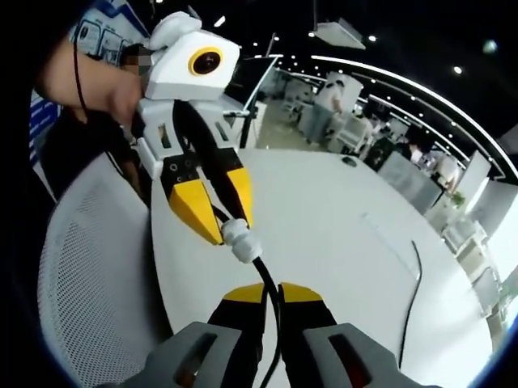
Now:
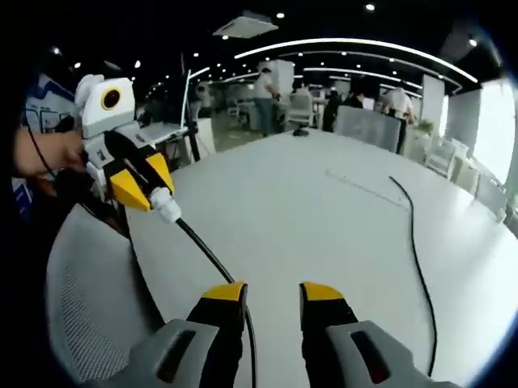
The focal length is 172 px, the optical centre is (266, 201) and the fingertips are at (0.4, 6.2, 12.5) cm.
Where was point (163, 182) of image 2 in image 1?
[242, 211]
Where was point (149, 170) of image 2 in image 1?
[229, 191]
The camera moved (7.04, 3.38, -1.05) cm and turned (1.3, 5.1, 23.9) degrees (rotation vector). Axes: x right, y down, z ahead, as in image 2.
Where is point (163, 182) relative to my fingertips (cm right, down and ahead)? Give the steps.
Match in image 1: (242, 211)
Lens distortion: too large to triangulate
Depth by eye ~ 14.0 cm
Right of the camera ~ -9.8 cm
Down from the camera ~ -1.8 cm
Offset = (right, down, depth) - fingertips = (-9.8, -1.8, 14.0) - (0.4, 6.2, 12.5) = (-10.2, -8.0, 1.5) cm
Between the fingers? no
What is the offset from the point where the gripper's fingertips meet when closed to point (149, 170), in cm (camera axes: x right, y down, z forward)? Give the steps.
Match in image 1: (229, 191)
Lens distortion: too large to triangulate
Depth by eye ~ 14.0 cm
Right of the camera ~ -11.7 cm
Down from the camera ~ -3.1 cm
Offset = (right, down, depth) - fingertips = (-11.7, -3.1, 14.0) - (0.4, 6.2, 12.5) = (-12.1, -9.3, 1.5) cm
Between the fingers? no
